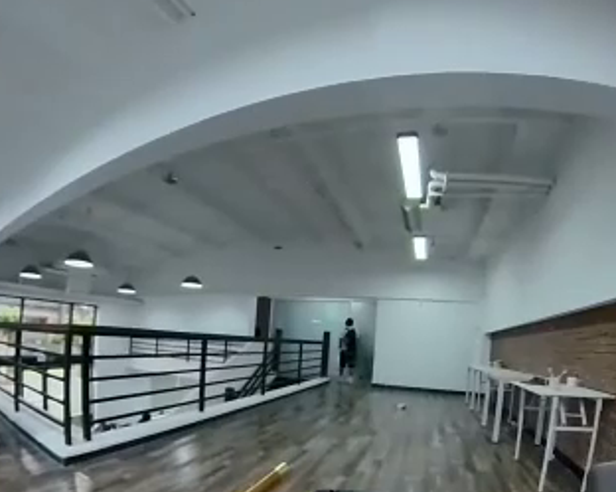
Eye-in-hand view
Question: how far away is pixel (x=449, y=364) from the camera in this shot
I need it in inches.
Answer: 196.0 inches

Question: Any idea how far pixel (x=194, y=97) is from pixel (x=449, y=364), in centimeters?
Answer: 553.0 centimeters

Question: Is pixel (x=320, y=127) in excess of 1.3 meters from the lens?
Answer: yes

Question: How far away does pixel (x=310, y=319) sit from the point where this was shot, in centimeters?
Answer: 547.4 centimeters

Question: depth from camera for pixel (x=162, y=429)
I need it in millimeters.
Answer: 2284 millimeters

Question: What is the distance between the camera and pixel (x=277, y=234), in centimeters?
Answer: 592.8 centimeters

